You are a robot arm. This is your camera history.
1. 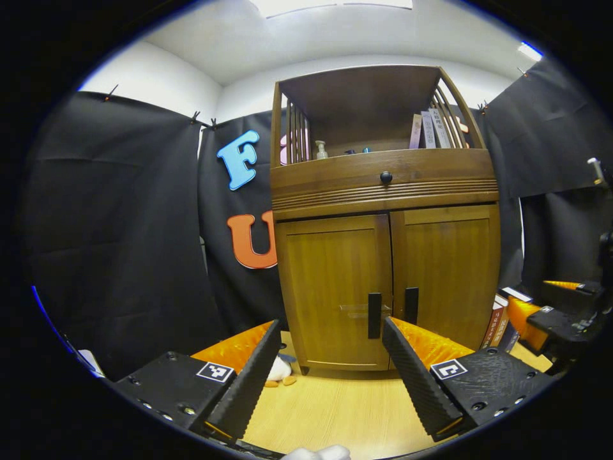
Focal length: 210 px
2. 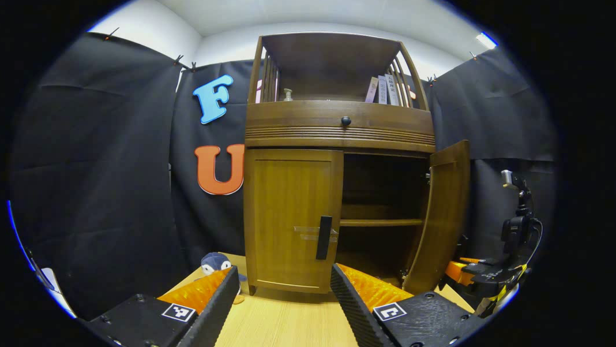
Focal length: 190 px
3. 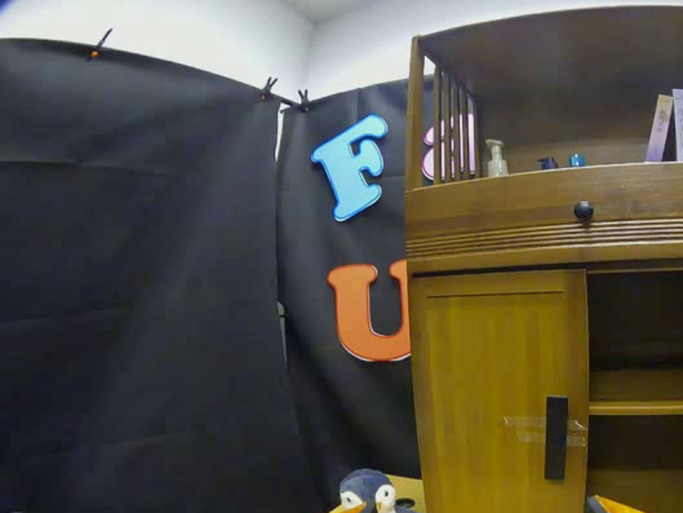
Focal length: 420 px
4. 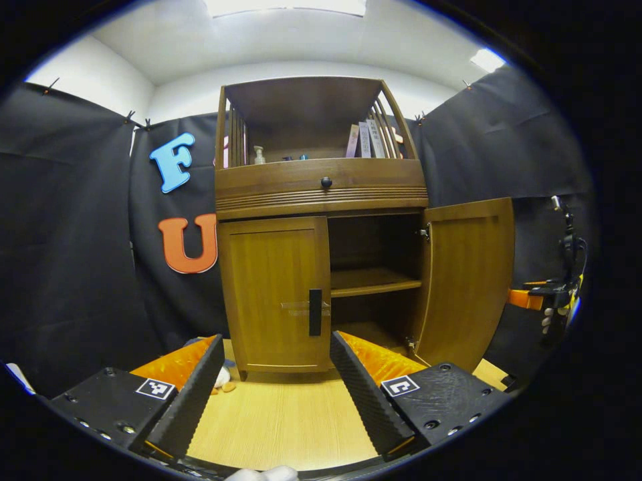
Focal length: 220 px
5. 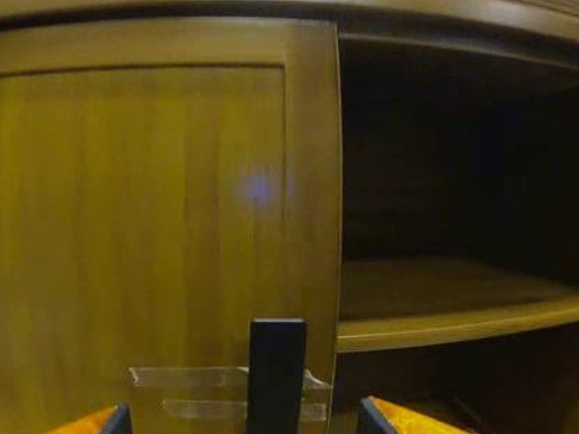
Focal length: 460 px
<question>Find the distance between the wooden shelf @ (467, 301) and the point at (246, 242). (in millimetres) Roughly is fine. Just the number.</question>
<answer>190</answer>
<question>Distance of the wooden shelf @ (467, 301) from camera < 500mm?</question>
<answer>yes</answer>
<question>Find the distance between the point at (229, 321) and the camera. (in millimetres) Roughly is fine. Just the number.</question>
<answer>236</answer>
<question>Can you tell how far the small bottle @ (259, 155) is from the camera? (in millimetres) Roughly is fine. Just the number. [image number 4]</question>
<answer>732</answer>
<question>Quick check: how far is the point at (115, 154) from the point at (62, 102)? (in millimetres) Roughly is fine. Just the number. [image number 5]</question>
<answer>47</answer>
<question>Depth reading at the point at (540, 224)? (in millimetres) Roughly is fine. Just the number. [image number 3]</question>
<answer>491</answer>
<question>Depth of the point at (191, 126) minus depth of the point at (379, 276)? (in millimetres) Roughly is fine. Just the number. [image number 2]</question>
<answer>311</answer>
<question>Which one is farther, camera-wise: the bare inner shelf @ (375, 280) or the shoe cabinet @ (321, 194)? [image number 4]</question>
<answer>bare inner shelf</answer>
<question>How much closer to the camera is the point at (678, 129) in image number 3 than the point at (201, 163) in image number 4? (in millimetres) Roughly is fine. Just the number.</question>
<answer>309</answer>
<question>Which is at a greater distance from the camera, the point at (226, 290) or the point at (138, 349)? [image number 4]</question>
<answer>point at (138, 349)</answer>
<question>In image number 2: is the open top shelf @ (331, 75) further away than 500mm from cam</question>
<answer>yes</answer>
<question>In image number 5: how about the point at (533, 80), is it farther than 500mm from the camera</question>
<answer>no</answer>
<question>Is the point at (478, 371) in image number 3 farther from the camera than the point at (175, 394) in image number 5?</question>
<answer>yes</answer>
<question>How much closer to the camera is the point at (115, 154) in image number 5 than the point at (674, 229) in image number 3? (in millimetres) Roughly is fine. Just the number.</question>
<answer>157</answer>
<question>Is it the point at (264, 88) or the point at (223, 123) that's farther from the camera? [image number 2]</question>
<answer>point at (223, 123)</answer>
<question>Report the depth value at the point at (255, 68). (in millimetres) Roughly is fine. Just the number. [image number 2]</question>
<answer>494</answer>
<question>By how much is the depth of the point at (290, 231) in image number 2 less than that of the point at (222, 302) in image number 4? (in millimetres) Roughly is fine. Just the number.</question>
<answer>384</answer>
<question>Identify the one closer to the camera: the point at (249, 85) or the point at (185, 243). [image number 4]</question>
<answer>point at (249, 85)</answer>
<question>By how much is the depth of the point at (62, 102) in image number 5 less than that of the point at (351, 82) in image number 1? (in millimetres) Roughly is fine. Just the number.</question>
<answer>291</answer>
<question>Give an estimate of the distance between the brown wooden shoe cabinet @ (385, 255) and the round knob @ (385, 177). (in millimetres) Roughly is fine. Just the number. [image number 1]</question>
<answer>183</answer>
